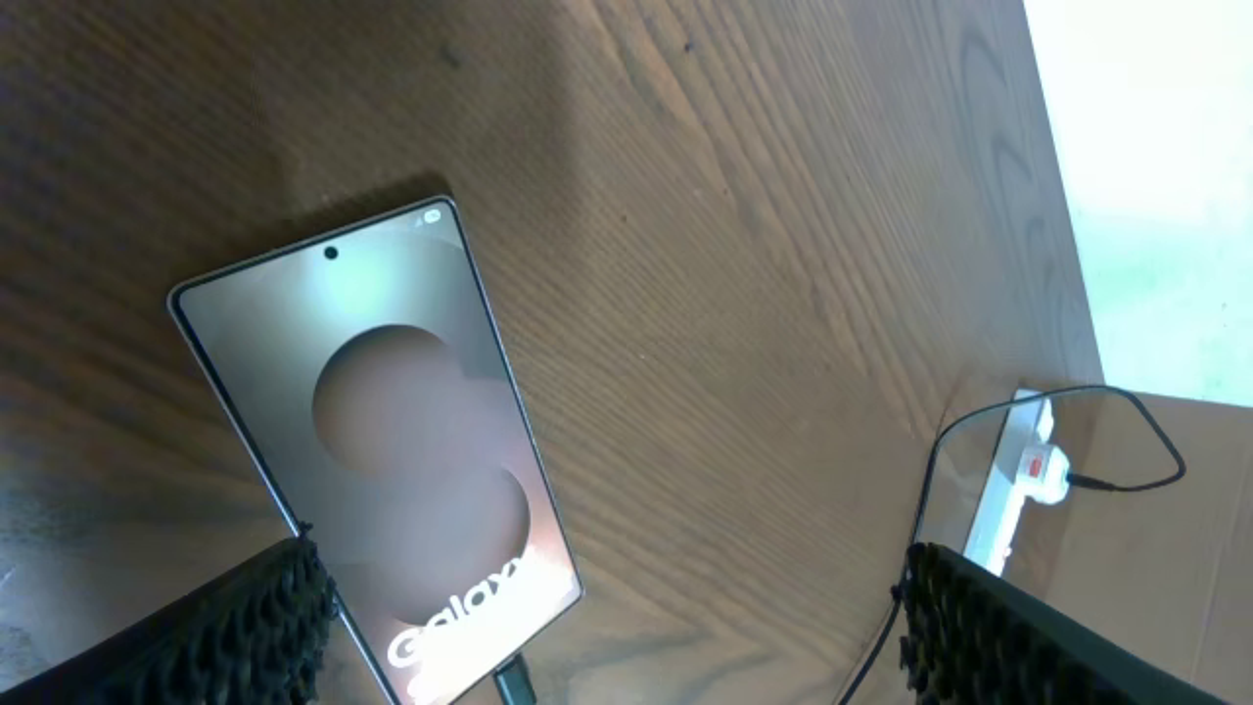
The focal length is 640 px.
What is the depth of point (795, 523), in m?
0.379
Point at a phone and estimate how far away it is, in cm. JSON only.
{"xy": [341, 333], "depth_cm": 17.1}
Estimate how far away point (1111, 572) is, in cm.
87.9
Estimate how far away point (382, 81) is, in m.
0.178
